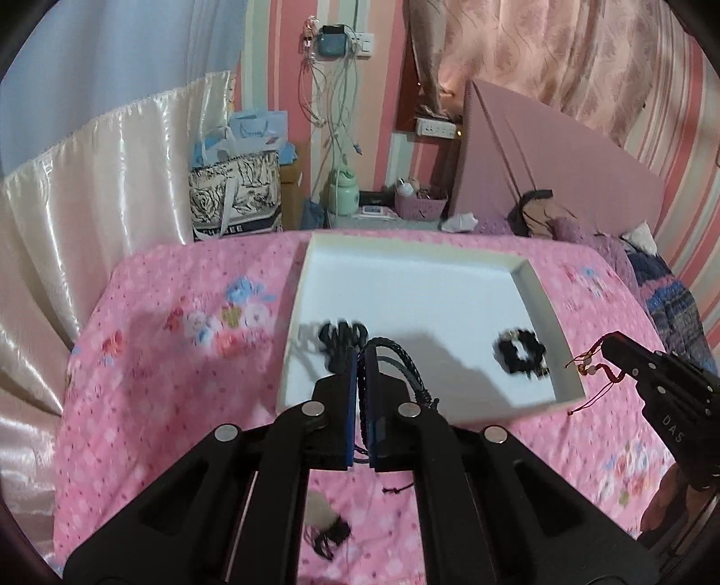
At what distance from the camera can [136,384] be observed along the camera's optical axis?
0.208 m

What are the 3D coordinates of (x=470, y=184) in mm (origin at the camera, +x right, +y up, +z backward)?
(403, 374, -907)

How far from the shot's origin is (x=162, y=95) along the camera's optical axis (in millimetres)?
263

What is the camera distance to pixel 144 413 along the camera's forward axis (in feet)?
0.631

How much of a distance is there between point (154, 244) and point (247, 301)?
277 mm

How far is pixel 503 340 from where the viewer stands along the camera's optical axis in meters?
0.298

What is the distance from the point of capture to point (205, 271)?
33.3cm

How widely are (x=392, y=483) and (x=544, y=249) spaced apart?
19.16 inches

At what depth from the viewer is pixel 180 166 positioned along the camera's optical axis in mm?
368

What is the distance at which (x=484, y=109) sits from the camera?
2.449 feet

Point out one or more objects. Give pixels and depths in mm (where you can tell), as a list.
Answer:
- red cord charm (590,367)
- white tray (536,288): 346 mm
- black scrunchie (522,356): 292 mm

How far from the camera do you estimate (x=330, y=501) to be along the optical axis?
0.179 metres

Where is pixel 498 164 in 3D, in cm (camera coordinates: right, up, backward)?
(51.4, 45.3, -86.7)

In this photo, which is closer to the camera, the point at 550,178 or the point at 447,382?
the point at 447,382

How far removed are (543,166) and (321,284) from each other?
1.094 m

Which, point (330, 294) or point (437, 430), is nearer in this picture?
point (437, 430)

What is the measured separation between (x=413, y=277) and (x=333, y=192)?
70.0 centimetres

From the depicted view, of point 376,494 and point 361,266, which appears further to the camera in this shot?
point 361,266
